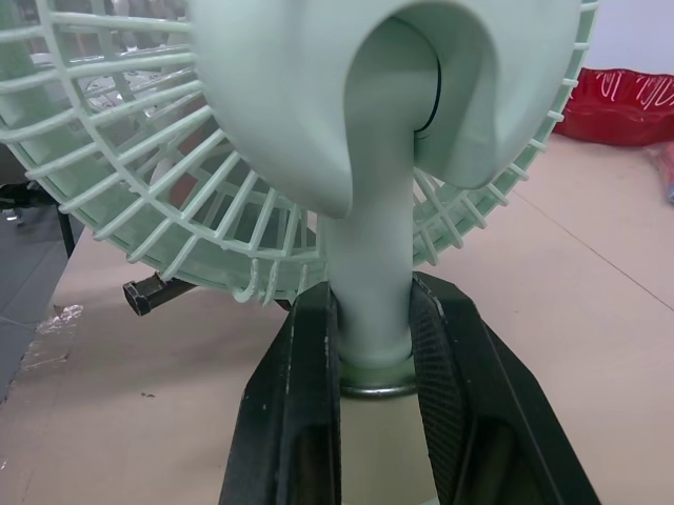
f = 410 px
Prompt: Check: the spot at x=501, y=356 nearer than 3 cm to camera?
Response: nope

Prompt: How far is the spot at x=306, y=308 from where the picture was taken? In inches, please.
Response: I'd say 3 in.

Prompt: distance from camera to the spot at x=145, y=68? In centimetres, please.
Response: I'd say 7 cm.

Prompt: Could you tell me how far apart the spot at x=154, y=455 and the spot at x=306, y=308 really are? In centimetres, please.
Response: Just about 16 cm.

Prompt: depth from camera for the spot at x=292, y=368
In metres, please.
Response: 0.07 m from the camera.

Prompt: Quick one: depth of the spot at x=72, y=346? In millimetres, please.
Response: Around 244 mm.

